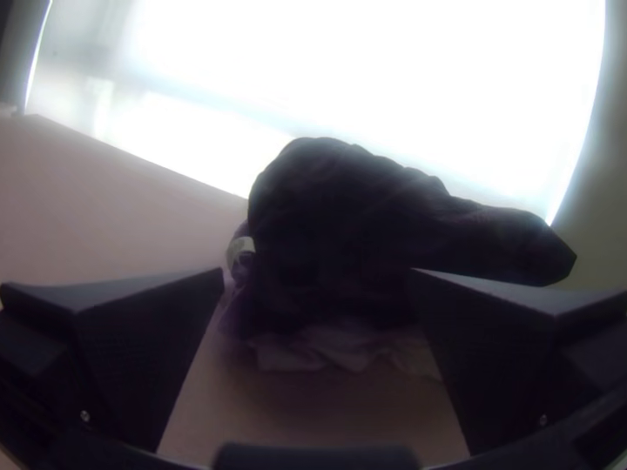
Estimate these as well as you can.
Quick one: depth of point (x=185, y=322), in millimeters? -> Approx. 82 mm
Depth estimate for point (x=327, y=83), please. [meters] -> Approx. 0.60 m
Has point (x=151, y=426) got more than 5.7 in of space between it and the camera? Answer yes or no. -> No
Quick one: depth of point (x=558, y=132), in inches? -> Approx. 22 in
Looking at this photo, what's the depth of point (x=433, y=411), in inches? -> Approx. 9 in
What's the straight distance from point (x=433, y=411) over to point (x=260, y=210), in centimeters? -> Approx. 26 cm
